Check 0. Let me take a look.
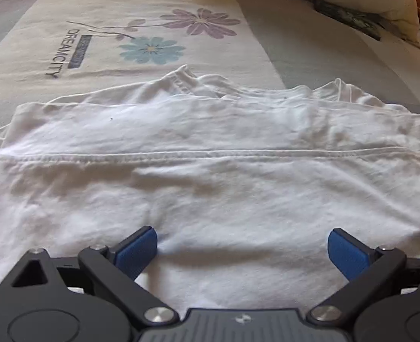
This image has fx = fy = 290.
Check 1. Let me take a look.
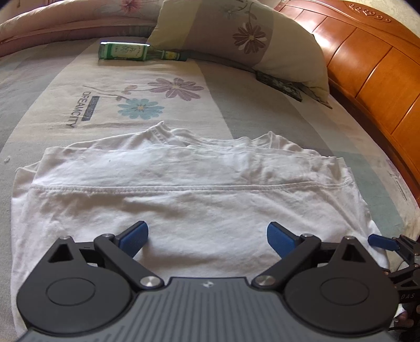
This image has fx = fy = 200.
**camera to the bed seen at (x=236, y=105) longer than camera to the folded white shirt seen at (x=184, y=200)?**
Yes

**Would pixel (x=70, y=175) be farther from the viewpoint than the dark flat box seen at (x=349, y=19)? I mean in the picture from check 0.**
No

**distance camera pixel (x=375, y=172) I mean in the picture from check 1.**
0.386 meters

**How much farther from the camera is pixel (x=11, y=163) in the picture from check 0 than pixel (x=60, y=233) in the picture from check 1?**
0.033 meters

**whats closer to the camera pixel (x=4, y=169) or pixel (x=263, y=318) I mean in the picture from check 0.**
Pixel (x=263, y=318)

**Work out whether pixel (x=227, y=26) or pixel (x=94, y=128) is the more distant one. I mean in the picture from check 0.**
Pixel (x=227, y=26)

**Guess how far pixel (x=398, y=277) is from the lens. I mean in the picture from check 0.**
0.075 meters

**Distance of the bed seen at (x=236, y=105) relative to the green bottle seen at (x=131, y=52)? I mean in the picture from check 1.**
0.310 meters

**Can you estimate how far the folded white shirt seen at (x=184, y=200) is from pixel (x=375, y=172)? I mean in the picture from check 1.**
0.518 meters

